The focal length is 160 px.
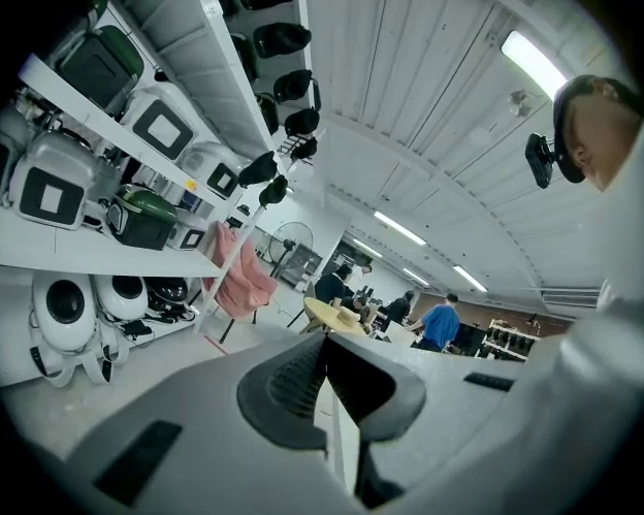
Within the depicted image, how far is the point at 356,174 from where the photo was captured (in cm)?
284.4

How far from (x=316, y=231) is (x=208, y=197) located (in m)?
3.977

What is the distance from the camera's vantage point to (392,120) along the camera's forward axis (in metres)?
1.404

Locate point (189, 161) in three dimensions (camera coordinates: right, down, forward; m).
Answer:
(-0.701, -0.508, 0.592)

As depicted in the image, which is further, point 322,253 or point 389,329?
point 322,253

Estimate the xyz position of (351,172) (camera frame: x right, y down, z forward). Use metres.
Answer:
(0.592, -1.710, 2.874)

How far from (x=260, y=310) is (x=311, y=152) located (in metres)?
2.084

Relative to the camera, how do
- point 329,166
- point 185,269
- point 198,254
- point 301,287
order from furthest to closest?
point 301,287 → point 329,166 → point 198,254 → point 185,269

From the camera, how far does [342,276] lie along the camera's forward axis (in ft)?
6.531

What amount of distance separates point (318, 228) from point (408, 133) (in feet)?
10.979

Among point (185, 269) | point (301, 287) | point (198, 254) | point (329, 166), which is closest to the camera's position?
point (185, 269)

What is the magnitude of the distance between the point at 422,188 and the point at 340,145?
155.4 cm

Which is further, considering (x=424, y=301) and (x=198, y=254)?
(x=424, y=301)

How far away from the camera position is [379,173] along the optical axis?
2455mm

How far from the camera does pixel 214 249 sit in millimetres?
1224

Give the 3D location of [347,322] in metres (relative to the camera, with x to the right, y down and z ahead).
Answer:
(0.207, 0.535, 1.210)

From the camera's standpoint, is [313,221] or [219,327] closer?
[219,327]

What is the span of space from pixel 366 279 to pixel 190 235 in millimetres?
4482

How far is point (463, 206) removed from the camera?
5.319 feet

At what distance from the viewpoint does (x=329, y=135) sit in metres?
2.197

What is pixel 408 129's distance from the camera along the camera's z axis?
140.4cm

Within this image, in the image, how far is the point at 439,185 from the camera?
1636 mm

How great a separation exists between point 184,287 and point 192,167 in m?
0.776
